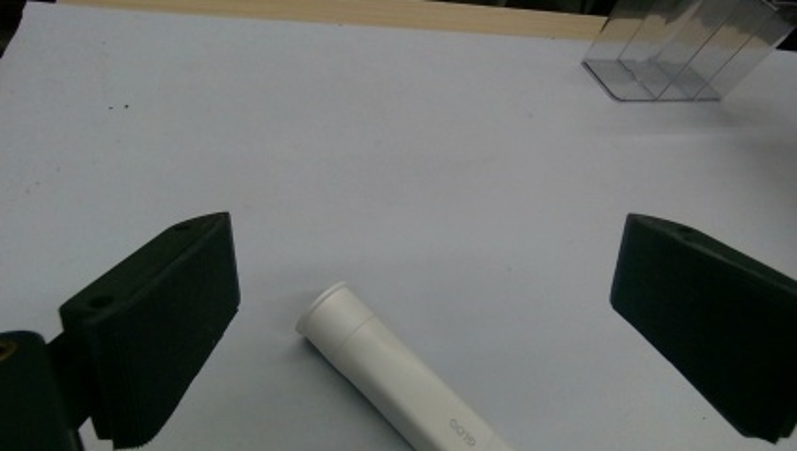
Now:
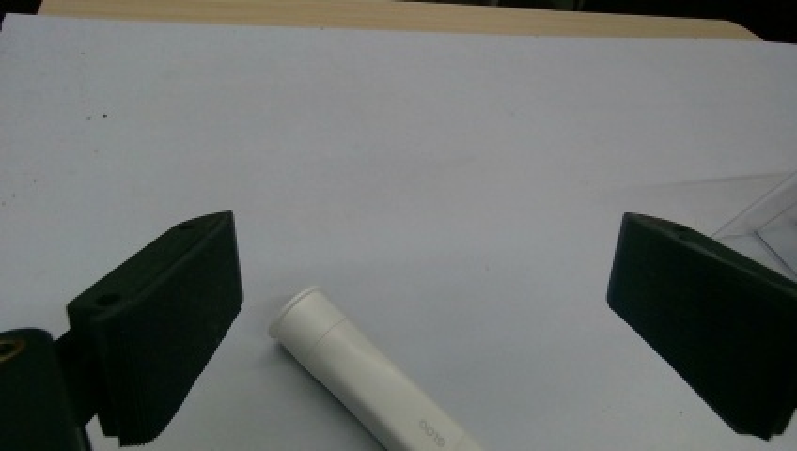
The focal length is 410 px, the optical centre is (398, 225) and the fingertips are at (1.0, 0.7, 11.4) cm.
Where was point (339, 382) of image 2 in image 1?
[368, 379]
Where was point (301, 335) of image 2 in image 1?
[330, 331]
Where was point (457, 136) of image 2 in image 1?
[475, 136]
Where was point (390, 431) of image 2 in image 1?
[419, 429]
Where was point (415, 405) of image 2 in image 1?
[445, 404]
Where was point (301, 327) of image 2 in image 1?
[330, 323]
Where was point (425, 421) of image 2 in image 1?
[455, 421]
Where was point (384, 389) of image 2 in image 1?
[414, 387]
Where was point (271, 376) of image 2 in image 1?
[297, 372]
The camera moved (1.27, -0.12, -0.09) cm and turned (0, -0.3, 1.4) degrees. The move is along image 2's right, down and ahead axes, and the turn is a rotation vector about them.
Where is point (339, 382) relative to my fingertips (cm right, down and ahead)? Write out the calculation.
Match in image 1: (368, 379)
Lens distortion: small
Without the rotation = (368, 379) rotated by (0, 0.3, -1.4) degrees = (374, 380)
Shift in x = 374 - 339 = 35 px
Pixels from centre = 374 - 398 = -24 px
Depth = (focal length · move right - pixels from centre · move ahead) / shift = (410 · 1.27 - (-24) · (-0.09)) / 35 = (520.7 - 2.16) / 35 = 518.54 / 35 = 14.8 cm
Right of the camera = (x - centre x) · depth / focal length = (339 - 398) · 14.8 / 410 = -2.1 cm
Down from the camera = (y - centre y) · depth / focal length = (382 - 225) · 14.8 / 410 = 5.7 cm
From the fingertips = (right, down, depth) - fingertips = (-2.1, 5.7, 14.8) - (1.0, 0.7, 11.4) = (-3.1, 5.0, 3.4) cm
Between the fingers? no
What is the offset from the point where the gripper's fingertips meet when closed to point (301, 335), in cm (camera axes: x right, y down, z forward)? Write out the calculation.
Match in image 1: (330, 331)
Lens distortion: small
Without the rotation = (330, 331) rotated by (0, 0.3, -1.4) degrees = (335, 333)
Shift in x = 335 - 301 = 34 px
Pixels from centre = 335 - 398 = -63 px
Depth = (focal length · move right - pixels from centre · move ahead) / shift = (410 · 1.27 - (-63) · (-0.09)) / 34 = (520.7 - 5.67) / 34 = 515.03 / 34 = 15.1 cm
Right of the camera = (x - centre x) · depth / focal length = (301 - 398) · 15.1 / 410 = -3.6 cm
Down from the camera = (y - centre y) · depth / focal length = (335 - 225) · 15.1 / 410 = 4.1 cm
From the fingertips = (right, down, depth) - fingertips = (-3.6, 4.1, 15.1) - (1.0, 0.7, 11.4) = (-4.6, 3.4, 3.7) cm
Between the fingers? no
